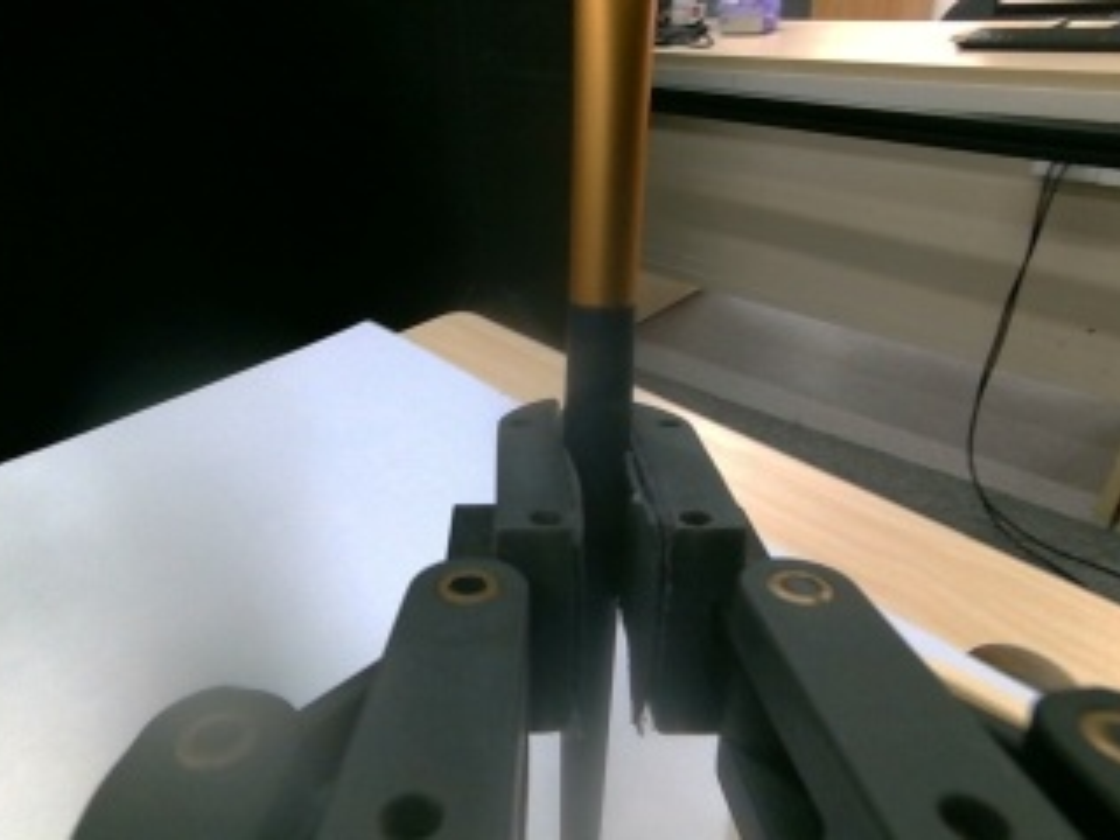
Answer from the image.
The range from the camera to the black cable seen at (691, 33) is 65.2in.
